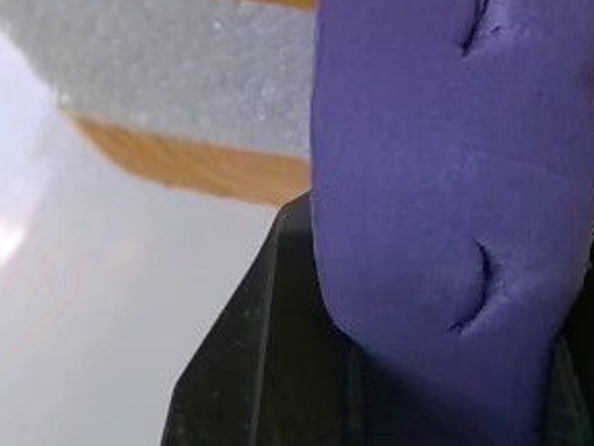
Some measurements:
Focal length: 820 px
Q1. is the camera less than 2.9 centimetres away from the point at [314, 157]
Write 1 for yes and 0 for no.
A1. 0

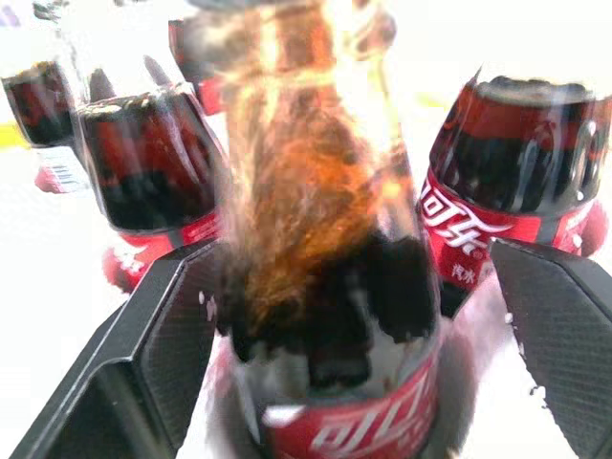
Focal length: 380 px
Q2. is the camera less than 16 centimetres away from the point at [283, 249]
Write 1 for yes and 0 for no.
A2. 1

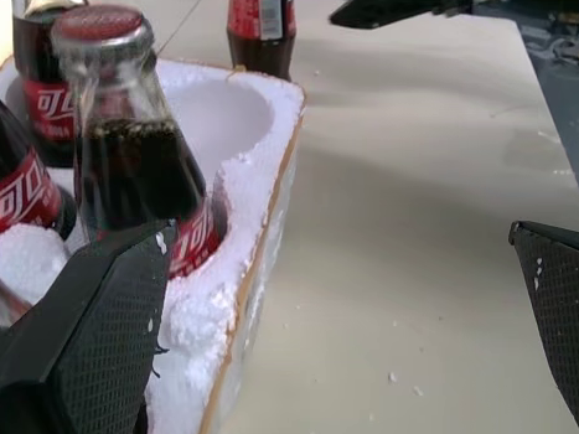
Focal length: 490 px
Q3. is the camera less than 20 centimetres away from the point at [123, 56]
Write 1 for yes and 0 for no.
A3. 1

